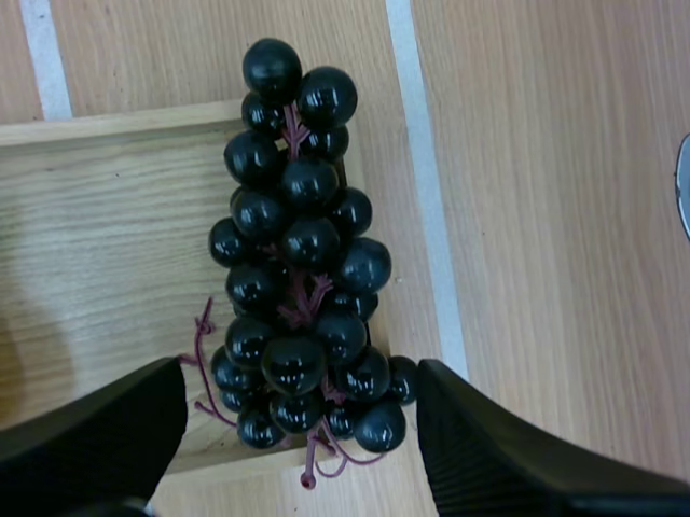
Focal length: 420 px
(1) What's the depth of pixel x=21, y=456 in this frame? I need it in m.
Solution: Approximately 0.061m.
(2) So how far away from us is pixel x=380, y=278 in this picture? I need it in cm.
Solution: About 14.8cm from the camera.
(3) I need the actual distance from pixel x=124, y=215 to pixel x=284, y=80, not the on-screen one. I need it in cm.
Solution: Around 9.7cm, point to point.
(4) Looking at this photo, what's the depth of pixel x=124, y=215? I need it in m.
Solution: 0.183m.
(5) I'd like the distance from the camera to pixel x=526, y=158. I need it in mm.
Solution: Around 212mm.
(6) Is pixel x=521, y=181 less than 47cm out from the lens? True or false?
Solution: true
